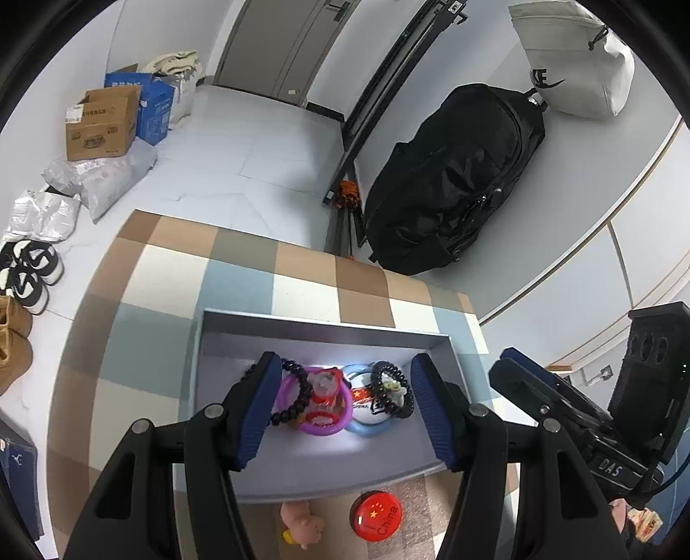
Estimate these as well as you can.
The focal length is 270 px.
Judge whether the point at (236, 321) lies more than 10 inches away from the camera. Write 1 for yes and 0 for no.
0
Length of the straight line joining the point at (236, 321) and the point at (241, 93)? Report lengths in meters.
Close to 2.308 meters.
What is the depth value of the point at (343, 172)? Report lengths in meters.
It's roughly 0.974 meters from the lens.
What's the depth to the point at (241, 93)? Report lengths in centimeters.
Looks like 157.4 centimeters.
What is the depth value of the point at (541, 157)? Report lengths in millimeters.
It's about 340 millimeters away.
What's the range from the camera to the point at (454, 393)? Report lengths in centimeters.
That's 8.2 centimeters.
